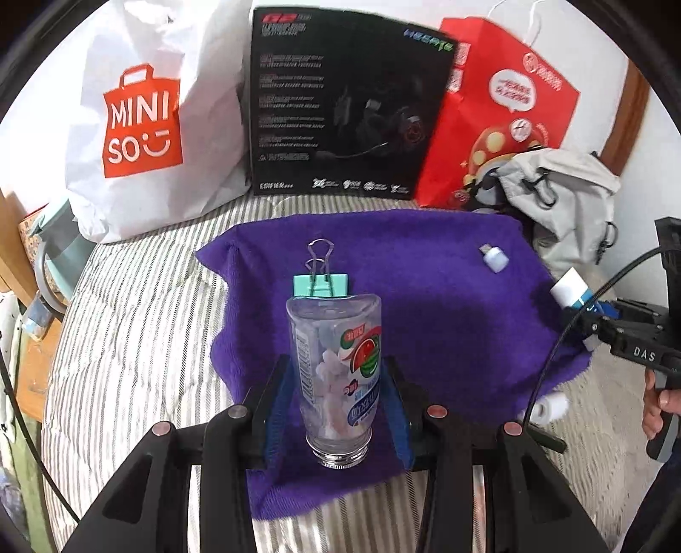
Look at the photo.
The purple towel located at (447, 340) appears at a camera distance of 0.21 m.
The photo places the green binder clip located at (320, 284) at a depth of 0.20 m.
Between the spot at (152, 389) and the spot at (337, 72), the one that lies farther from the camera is the spot at (337, 72).
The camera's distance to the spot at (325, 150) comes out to 0.26 m.
